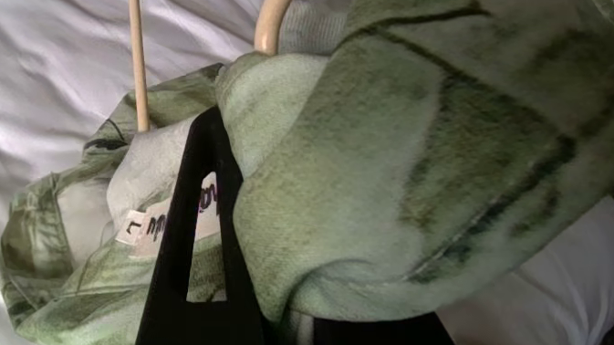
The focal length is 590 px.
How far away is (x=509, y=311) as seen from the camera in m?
0.50

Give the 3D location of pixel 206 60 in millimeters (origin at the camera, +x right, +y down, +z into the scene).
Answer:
(-84, -93, 481)

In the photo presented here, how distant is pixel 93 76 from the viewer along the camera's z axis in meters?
0.43

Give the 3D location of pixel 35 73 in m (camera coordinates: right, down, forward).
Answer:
(-0.204, -0.074, 0.414)

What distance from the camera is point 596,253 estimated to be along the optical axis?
0.57m

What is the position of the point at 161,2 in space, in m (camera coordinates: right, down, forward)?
(-0.125, -0.147, 0.490)

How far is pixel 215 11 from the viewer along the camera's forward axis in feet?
1.69

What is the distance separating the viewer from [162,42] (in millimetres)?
472

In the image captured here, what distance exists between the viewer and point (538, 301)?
51.8cm

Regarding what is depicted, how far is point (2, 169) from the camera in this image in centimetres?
37.6

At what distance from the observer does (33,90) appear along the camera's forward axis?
40.9 centimetres

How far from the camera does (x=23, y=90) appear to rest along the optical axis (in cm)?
40.6
